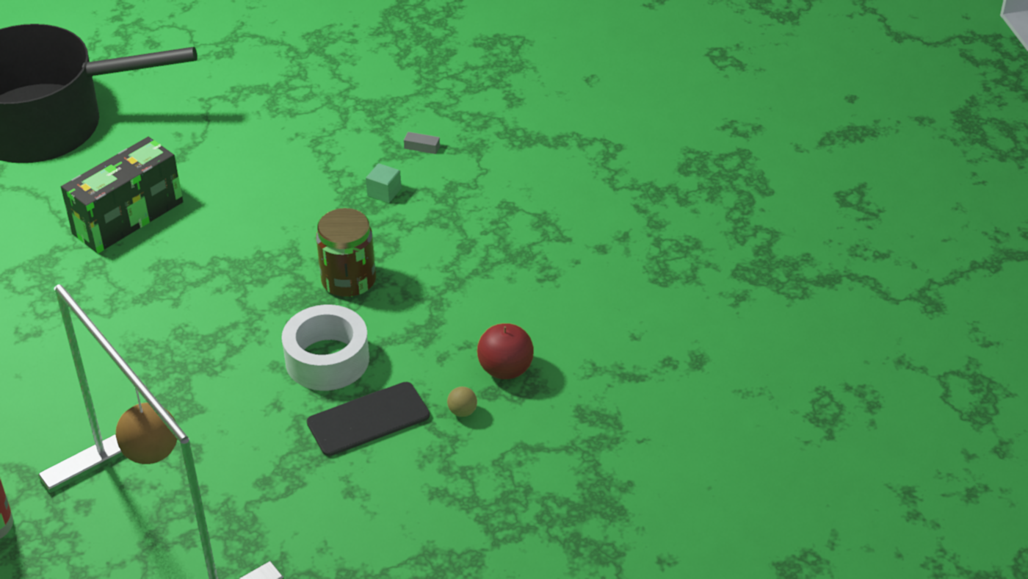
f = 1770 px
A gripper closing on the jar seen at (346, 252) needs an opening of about 0.08 metres.
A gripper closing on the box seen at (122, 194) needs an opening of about 0.11 metres.
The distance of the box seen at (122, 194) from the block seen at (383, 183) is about 0.37 metres.
